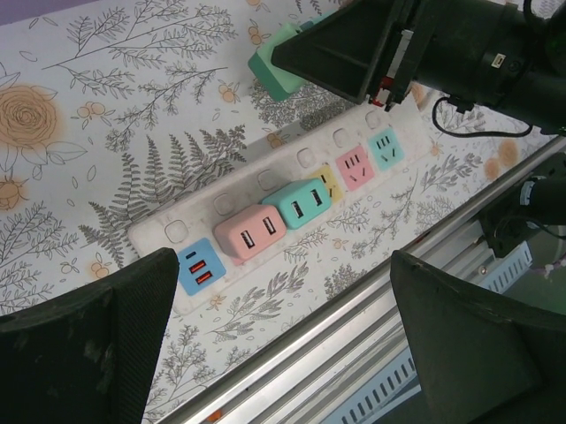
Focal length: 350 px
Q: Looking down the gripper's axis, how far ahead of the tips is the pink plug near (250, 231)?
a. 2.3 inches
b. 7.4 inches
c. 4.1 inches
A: a
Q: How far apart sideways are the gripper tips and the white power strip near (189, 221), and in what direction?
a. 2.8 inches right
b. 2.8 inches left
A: b
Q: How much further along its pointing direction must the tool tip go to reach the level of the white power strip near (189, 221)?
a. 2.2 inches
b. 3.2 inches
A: b
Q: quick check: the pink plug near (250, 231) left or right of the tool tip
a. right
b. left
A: b
